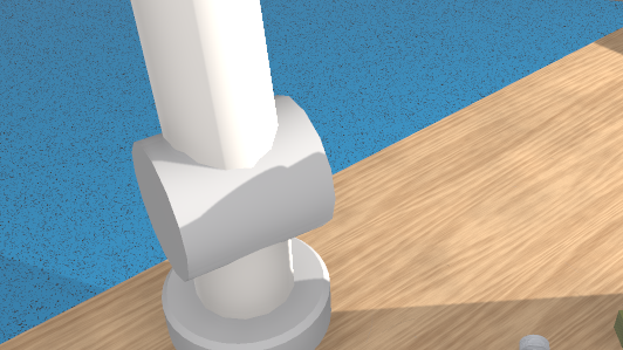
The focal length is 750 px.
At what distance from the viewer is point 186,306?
0.50m

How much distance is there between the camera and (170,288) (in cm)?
51.7

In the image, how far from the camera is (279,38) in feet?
9.31

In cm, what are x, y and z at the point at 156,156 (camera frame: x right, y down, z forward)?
(-8.8, -1.1, 42.0)

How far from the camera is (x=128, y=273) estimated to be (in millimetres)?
1874

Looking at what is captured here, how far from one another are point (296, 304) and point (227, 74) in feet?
0.59

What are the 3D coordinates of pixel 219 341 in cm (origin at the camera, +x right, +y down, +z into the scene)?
(-5.9, 10.7, 47.8)

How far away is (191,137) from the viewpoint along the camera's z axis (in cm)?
41.2

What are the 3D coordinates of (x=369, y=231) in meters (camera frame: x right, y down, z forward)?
(0.047, 0.045, 0.607)

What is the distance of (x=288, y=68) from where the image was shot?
2.65 m

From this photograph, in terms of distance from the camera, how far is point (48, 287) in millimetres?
1846

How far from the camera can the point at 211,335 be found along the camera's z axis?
483 mm

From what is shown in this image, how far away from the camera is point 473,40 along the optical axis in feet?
9.03
